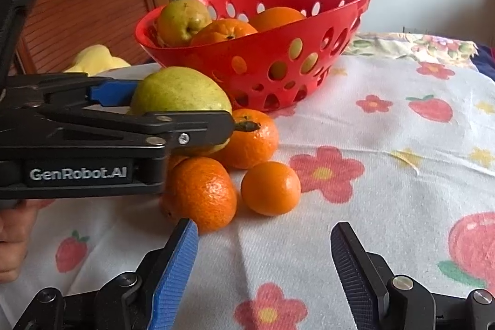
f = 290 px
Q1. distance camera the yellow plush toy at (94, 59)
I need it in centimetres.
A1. 66.7

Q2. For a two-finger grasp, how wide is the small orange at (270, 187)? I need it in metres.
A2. 0.035

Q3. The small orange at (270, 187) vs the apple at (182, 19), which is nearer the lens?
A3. small orange

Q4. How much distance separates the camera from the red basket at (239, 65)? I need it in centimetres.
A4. 20.2

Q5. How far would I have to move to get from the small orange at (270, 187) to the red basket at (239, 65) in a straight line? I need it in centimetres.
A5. 9.4

